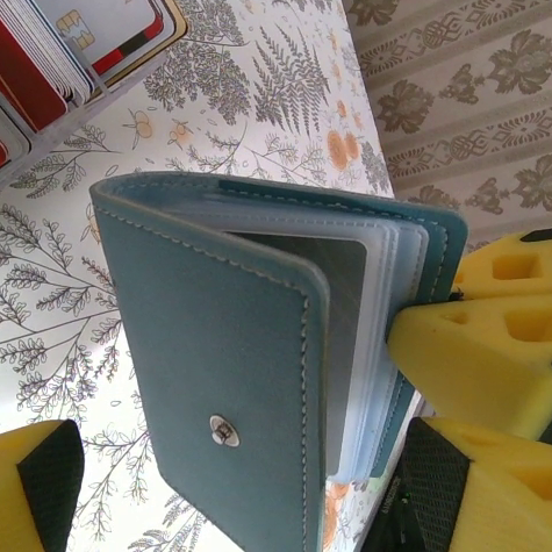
is it lined up with the card holder at x=226, y=313 within 1.3 cm or not
True or false? -> False
I need the approach-axis distance from the fingertips to the card holder at x=226, y=313. Tell me briefly. -> 0.8 cm ahead.
